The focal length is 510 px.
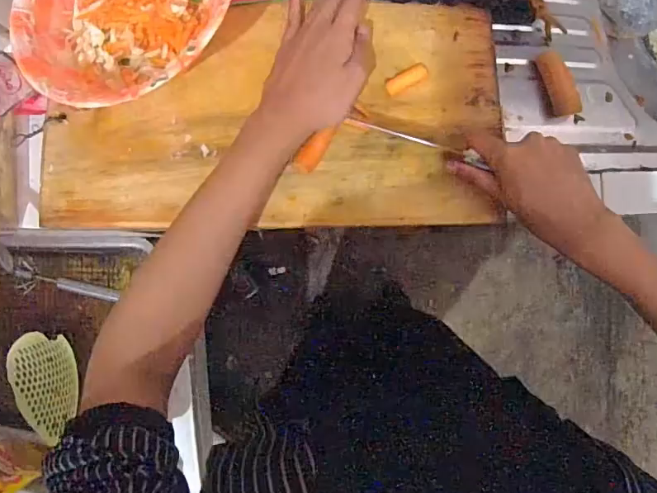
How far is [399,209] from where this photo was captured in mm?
397

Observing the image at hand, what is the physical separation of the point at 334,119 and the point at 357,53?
0.182ft

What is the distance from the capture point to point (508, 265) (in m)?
1.232

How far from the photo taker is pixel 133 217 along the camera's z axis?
0.396 meters

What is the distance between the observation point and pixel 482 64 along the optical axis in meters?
0.387

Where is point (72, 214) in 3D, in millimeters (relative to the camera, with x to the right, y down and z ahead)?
(-218, -23, 393)

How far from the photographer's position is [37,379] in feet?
1.984

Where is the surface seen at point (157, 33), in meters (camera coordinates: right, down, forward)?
(-0.138, -0.165, 0.360)

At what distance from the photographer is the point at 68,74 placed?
0.345m

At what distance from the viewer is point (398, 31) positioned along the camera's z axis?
1.286 feet

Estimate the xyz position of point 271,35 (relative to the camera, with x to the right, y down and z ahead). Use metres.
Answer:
(-0.047, -0.171, 0.386)

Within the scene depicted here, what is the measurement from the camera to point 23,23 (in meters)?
0.307

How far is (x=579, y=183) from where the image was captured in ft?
1.078
